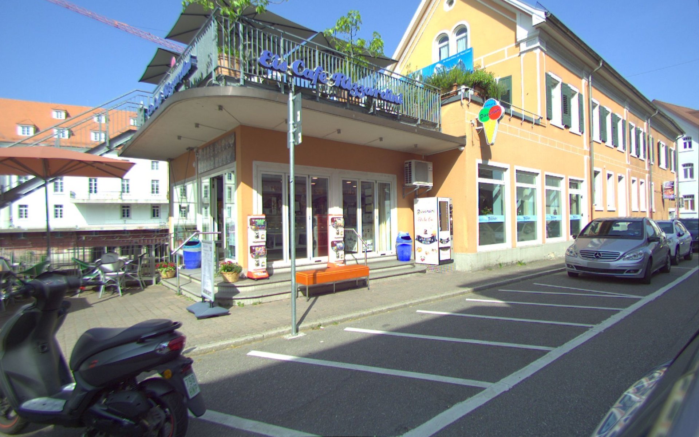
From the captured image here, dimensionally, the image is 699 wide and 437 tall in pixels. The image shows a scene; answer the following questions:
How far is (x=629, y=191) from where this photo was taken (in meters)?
20.5

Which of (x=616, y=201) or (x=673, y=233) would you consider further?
(x=616, y=201)

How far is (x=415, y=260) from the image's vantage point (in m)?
9.76

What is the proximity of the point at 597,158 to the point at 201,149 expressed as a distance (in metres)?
17.7

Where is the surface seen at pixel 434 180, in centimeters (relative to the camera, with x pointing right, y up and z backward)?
(275, 100, -1105)

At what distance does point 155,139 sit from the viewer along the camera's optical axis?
909cm

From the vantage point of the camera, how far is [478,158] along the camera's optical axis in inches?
415

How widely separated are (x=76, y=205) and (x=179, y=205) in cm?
4931

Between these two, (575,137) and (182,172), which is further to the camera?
(575,137)

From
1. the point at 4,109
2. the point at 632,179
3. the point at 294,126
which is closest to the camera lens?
the point at 294,126

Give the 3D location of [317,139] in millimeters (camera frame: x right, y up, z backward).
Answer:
(-645, 1718, -8585)

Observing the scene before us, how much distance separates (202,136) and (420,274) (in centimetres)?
635

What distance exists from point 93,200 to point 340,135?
166 ft

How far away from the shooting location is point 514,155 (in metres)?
11.9

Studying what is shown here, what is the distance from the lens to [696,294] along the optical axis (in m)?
7.19

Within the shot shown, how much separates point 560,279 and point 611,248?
1.34m

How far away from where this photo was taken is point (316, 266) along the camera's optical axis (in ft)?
27.8

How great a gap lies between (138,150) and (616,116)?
22440mm

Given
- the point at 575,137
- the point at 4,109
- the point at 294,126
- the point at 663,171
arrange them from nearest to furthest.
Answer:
the point at 294,126
the point at 575,137
the point at 663,171
the point at 4,109

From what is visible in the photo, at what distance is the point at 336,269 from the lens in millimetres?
7163

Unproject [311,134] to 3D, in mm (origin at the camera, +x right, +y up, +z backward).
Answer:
(-777, 1808, -8477)

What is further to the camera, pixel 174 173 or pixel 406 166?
pixel 174 173

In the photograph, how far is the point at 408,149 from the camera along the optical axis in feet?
34.7
